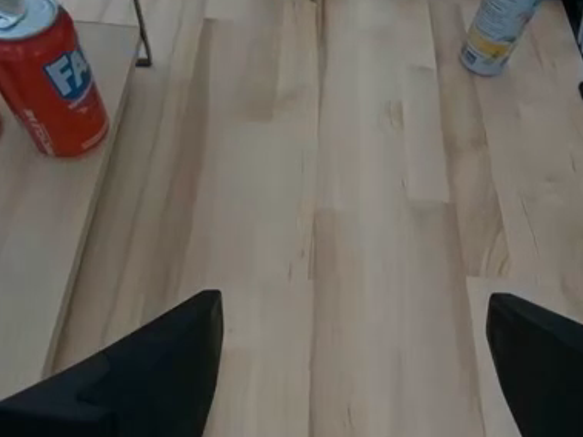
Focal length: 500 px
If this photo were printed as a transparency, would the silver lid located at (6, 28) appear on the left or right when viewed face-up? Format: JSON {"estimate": "left"}
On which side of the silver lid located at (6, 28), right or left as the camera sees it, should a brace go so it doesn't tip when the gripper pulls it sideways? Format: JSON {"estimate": "right"}
